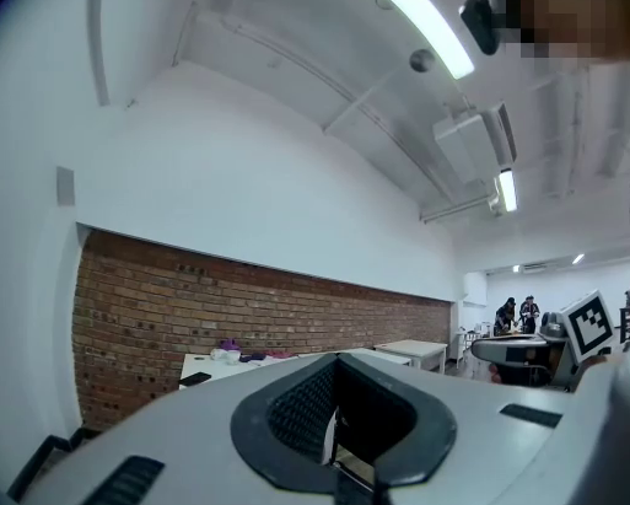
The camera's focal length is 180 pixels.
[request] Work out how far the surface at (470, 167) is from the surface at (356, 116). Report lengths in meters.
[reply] 1.39 m
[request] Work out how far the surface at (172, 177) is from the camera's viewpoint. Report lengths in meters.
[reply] 1.03 m
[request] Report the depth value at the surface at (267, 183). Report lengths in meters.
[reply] 1.42 m
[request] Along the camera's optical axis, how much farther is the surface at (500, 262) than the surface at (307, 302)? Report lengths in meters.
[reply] 1.17 m
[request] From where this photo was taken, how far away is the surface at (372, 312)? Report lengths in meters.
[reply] 1.98 m
